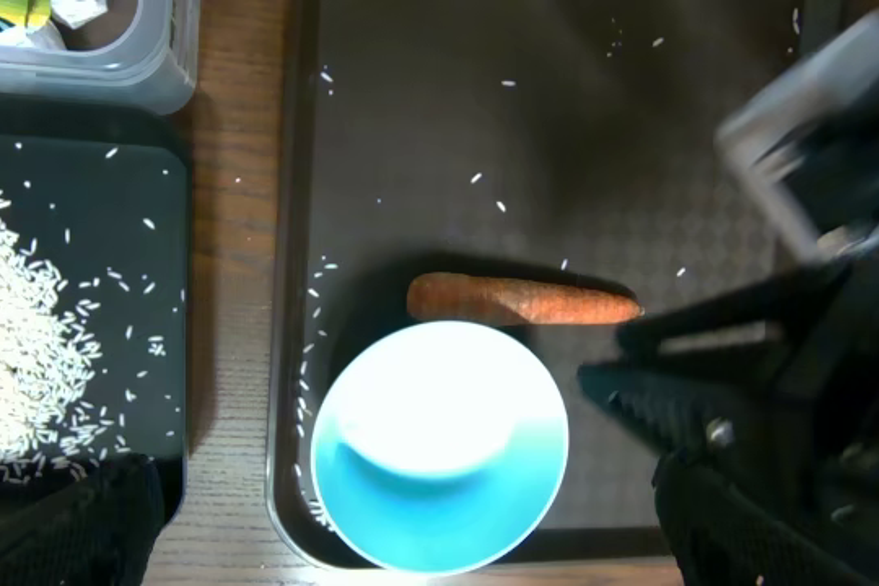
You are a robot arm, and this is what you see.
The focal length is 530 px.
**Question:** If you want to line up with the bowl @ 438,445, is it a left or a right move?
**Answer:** My answer: right.

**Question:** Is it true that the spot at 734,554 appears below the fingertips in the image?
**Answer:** Yes.

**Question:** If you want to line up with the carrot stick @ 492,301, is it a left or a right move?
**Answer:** Right!

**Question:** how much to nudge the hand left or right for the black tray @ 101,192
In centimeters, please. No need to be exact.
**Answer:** My estimate is 14 cm to the left.

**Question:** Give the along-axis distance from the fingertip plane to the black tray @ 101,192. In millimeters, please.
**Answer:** Something like 172 mm.

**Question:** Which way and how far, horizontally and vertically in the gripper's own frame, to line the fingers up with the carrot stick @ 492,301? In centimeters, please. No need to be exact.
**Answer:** The gripper should go 5 cm to the right and 5 cm down.

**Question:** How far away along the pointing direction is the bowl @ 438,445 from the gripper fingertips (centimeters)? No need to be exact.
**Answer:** 15 cm in the pointing direction.

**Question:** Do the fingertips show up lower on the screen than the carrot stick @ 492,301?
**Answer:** Yes.

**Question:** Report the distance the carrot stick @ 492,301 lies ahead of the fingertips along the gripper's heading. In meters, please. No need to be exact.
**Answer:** Looks like 0.18 m.

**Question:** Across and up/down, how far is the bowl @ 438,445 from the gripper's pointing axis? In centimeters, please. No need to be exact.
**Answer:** The in-plane displacement from the gripper axis to the bowl @ 438,445 amounts to 2 cm to the right and 13 cm down.

